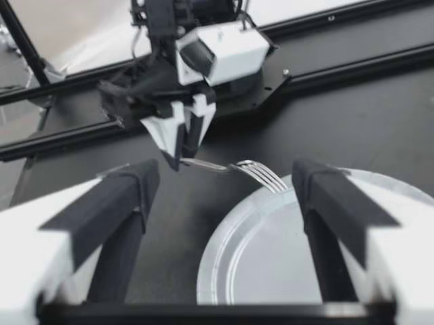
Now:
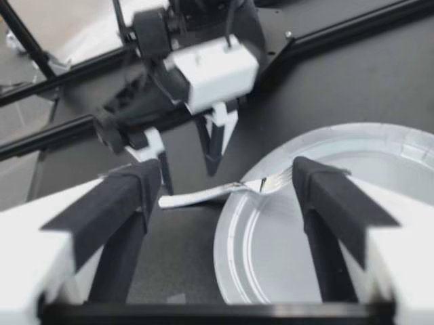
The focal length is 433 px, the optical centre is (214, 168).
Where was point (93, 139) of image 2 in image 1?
[82, 152]
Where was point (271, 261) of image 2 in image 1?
[253, 297]
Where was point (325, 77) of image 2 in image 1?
[318, 118]
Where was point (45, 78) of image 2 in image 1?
[38, 85]
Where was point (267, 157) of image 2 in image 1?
[257, 191]
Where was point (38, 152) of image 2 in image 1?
[26, 159]
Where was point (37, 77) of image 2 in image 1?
[31, 83]
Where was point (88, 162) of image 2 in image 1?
[76, 176]
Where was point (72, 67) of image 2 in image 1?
[67, 77]
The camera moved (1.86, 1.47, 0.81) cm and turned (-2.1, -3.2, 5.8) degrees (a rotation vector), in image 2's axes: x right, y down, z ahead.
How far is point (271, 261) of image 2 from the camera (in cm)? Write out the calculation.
Same point in image 1: (253, 297)
Lens distortion: small
With the camera's turn undone = (253, 297) rotated by (2.1, 3.2, -5.8) degrees = (289, 275)
Parallax in x = 289 - 271 = 18 px
Pixels from centre = 289 - 214 = 75 px
Depth = (focal length * move right - pixels from centre * move ahead) / parallax = (433 * 1.86 - 75 * 0.81) / 18 = (805.38 - 60.75) / 18 = 744.63 / 18 = 41.4 cm
